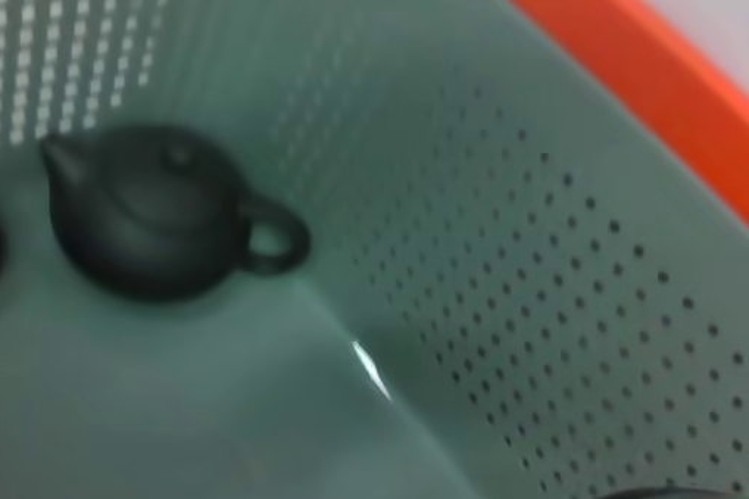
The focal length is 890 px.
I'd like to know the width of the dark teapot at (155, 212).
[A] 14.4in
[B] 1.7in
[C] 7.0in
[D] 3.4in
D
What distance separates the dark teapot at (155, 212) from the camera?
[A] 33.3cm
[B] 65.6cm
A
